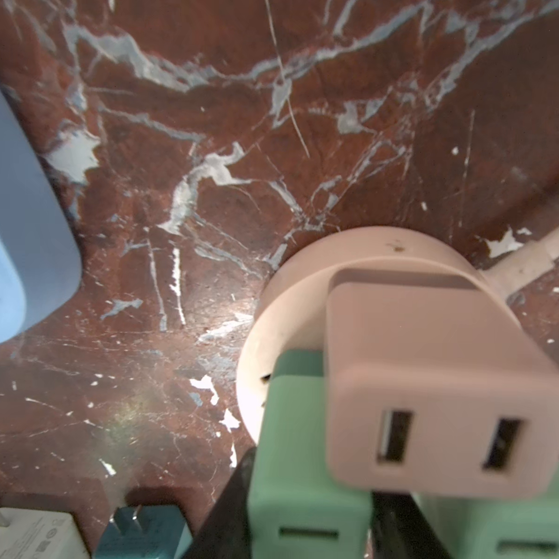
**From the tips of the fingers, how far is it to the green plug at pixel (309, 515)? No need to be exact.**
about 3 centimeters

